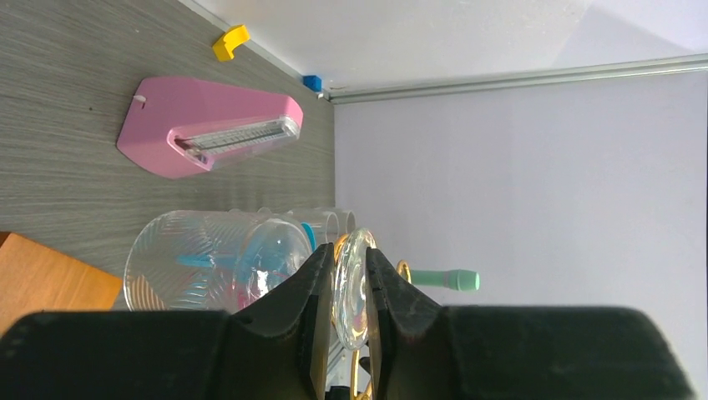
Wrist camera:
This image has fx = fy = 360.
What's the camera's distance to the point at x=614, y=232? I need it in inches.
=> 35.3 inches from the camera.
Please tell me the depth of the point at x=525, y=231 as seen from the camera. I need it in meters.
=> It's about 0.959 meters away.
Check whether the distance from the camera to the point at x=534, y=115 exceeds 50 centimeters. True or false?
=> true
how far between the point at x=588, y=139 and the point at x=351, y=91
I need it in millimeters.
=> Somewhere around 641 millimeters.
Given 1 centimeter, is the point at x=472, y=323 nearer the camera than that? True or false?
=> false
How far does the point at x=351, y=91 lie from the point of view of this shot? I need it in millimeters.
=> That's 1060 millimeters.
